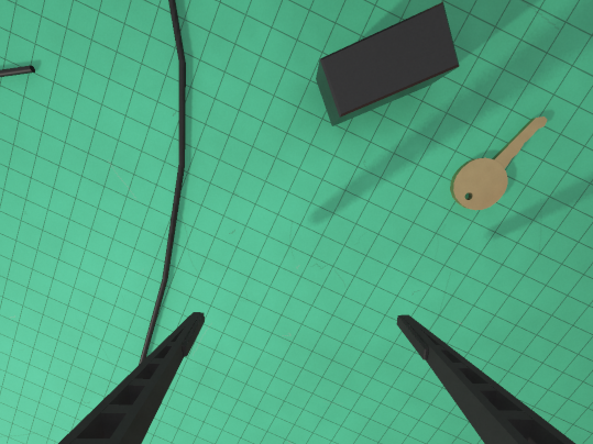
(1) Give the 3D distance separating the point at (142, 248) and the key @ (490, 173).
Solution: 20.3 centimeters
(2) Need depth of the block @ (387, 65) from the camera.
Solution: 12.6 centimeters
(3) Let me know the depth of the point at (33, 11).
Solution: 14.7 centimeters
